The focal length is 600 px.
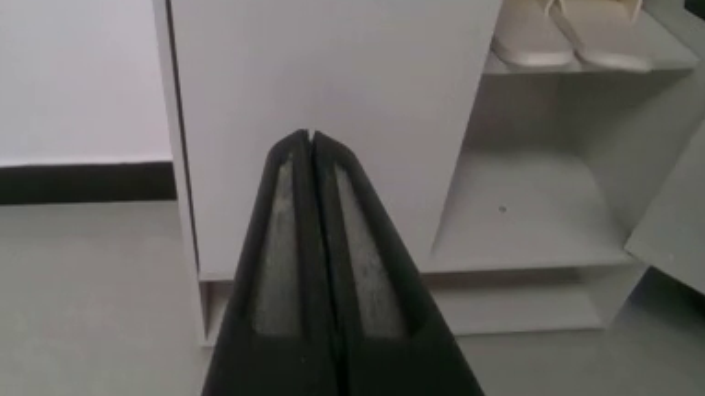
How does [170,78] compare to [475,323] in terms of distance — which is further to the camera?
[475,323]

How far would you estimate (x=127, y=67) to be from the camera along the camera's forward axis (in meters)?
0.577

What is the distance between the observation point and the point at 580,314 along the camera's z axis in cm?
67.2

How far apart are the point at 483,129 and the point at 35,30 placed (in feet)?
1.537

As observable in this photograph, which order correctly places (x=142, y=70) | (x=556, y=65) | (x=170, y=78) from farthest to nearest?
1. (x=142, y=70)
2. (x=556, y=65)
3. (x=170, y=78)

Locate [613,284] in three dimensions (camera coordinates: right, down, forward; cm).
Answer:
(25.6, 8.6, 64.5)

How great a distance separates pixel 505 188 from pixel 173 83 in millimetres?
372

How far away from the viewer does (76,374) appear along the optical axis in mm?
544

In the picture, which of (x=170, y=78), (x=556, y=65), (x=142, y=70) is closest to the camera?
(x=170, y=78)

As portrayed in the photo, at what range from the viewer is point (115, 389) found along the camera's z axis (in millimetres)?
542

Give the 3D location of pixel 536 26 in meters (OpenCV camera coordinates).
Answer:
(0.145, -0.138, 0.503)

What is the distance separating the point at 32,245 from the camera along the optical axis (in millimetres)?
622

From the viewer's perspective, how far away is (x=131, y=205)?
2.208 feet

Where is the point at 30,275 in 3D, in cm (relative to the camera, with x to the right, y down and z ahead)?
(-34.5, 8.4, 60.0)

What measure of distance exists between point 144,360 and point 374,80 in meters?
0.364

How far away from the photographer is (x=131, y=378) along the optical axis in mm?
551

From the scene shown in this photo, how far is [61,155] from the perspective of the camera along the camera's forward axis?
62.6 cm

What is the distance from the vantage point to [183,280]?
0.627 meters

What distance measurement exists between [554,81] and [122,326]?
1.718 ft

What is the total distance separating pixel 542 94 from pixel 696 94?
20.4 cm

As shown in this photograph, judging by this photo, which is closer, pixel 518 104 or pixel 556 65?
pixel 556 65

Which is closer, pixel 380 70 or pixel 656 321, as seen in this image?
pixel 380 70

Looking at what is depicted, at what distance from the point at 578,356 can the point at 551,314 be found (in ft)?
0.157
